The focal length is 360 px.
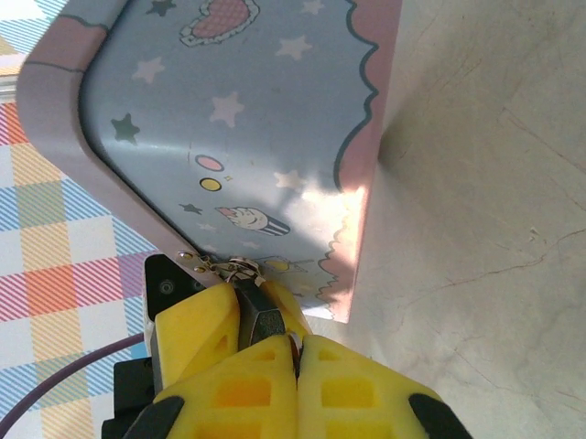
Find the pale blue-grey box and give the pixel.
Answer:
[248, 110]

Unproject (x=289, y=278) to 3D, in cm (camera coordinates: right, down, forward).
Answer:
(0.0, 2.1, 12.9)

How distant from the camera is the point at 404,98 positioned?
0.672 feet

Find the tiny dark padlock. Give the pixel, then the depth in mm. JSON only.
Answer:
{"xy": [266, 320], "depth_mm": 115}

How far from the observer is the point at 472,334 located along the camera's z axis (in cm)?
18.0

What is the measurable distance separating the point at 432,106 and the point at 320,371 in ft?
0.507

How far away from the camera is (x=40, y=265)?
2.288ft

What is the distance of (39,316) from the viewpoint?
687mm

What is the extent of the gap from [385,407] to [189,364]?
0.243 feet

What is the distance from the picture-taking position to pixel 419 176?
203 millimetres

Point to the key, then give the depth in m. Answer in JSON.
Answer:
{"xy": [293, 344], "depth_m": 0.085}

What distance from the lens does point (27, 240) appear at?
0.699m

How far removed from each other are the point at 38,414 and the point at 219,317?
2.577 ft

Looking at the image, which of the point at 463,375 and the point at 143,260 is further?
the point at 143,260

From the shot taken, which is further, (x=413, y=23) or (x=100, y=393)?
(x=100, y=393)

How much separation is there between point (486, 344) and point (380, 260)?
11.3cm

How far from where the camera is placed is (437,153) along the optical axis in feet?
0.602

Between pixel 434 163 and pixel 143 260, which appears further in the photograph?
pixel 143 260

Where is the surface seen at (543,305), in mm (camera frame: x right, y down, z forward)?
(96, 32, 135)

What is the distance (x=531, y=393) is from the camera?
14.8 cm
